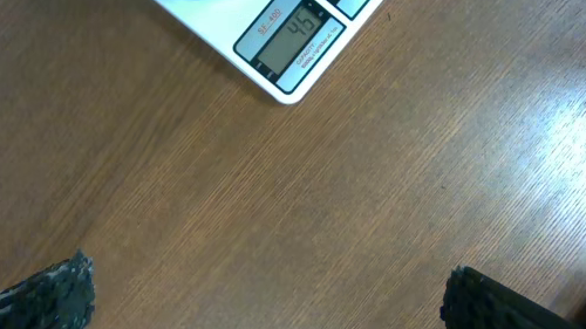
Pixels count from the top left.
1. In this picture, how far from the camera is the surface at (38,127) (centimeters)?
Its depth is about 30.0 cm.
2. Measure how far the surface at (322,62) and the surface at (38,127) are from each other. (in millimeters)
They're about 236 mm apart.
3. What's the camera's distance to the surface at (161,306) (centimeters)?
Somewhere near 29.1 cm.
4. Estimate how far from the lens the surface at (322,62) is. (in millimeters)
Close to 282 mm.
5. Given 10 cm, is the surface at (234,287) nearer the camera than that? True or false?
False
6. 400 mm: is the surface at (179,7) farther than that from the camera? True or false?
False
